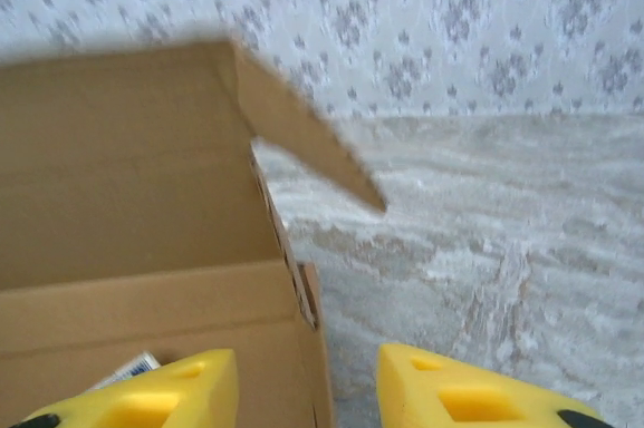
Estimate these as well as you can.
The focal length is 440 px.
* **the cardboard at [85, 271] L-R distance from jaws:** 0.13 meters to the left
* **the cardboard at [85, 271] depth along approach from the gripper tips:** 0.14 meters
